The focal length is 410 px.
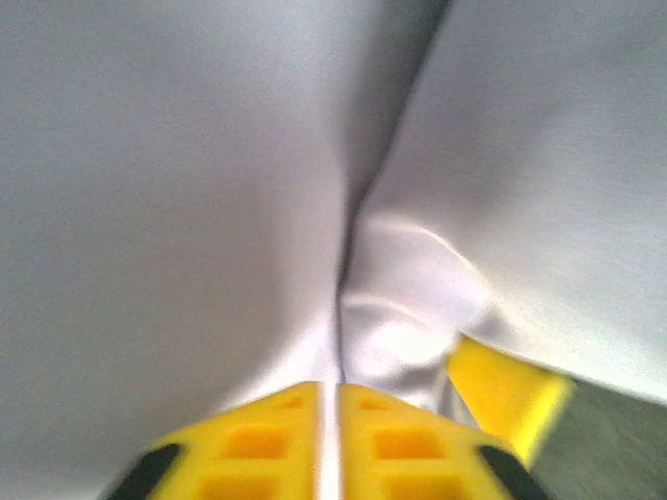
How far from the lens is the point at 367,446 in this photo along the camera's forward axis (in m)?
0.07

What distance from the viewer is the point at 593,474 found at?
0.11 m

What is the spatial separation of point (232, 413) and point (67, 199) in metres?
0.05

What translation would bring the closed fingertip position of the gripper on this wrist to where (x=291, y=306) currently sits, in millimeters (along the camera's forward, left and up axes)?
(18, 10, 20)

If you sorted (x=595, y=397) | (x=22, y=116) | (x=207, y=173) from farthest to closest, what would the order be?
(x=595, y=397) → (x=207, y=173) → (x=22, y=116)

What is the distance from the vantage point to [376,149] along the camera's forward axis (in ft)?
0.36

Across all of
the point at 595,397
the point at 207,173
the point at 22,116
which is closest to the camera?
the point at 22,116

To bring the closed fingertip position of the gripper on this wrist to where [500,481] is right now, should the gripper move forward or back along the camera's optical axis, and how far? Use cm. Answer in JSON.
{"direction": "back", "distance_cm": 3.8}

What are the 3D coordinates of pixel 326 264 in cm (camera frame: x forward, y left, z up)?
(11.3, 0.0, -0.3)

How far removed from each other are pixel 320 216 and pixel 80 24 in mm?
62

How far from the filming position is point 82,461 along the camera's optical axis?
3.62 inches

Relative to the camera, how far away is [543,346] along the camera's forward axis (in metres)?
0.11

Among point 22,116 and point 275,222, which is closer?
point 22,116

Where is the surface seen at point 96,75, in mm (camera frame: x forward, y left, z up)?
(68, 39, 30)

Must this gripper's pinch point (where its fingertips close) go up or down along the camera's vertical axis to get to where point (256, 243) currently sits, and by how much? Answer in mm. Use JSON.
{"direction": "up", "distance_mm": 37}

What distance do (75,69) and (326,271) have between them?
0.237 feet

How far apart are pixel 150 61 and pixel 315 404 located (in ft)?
0.23

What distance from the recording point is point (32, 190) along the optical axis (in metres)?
0.07

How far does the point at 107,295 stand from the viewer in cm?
8.2

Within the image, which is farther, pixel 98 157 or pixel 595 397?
pixel 595 397

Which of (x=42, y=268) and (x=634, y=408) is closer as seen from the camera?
(x=42, y=268)

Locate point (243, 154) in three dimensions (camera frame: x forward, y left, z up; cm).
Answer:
(8.8, 1.8, 2.1)

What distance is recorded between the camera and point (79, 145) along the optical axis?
0.230ft

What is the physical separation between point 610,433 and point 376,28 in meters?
0.12

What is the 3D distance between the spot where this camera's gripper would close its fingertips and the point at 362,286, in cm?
3.7

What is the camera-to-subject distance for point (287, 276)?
0.11 meters

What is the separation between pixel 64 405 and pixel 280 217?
0.202 feet
